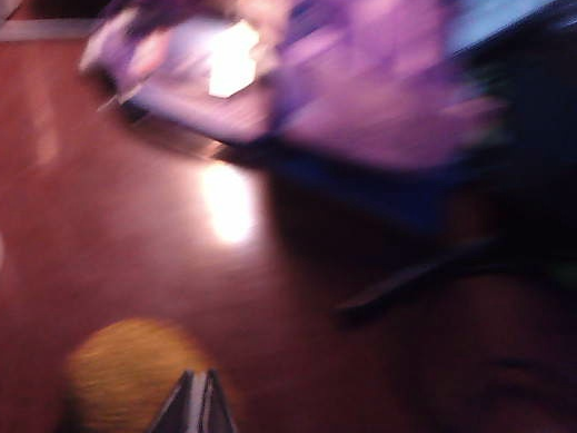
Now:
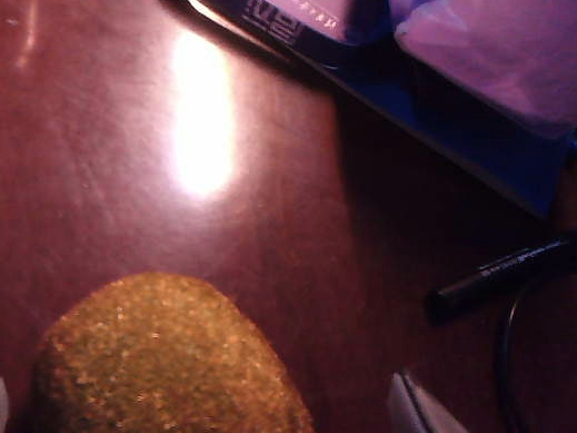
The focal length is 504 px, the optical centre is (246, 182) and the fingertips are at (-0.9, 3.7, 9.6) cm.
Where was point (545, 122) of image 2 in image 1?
[411, 169]
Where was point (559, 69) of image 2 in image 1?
[415, 131]
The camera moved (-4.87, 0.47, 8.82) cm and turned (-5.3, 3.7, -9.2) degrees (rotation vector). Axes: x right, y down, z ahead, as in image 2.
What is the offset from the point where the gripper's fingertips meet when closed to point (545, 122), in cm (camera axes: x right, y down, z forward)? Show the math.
Match in image 1: (411, 169)
Lens distortion: small
Without the rotation = (411, 169) rotated by (5.3, -3.7, 9.2) degrees = (380, 147)
Shift in x = 380 - 545 = -165 px
Pixels from centre = 380 - 246 = 134 px
Depth = (focal length × move right - pixels from centre × move ahead) / shift = (504 × (-4.87) - 134 × 8.82) / (-165) = (-2454.48 - 1181.88) / (-165) = -3636.36 / (-165) = 22.0 cm
Right of the camera ≈ 12.9 cm
Down from the camera ≈ -2.6 cm
From the fingertips = (right, down, depth) - fingertips = (12.9, -2.6, 22.0) - (-0.9, 3.7, 9.6) = (13.8, -6.3, 12.4) cm
Would closing now pinch that exact spot? no
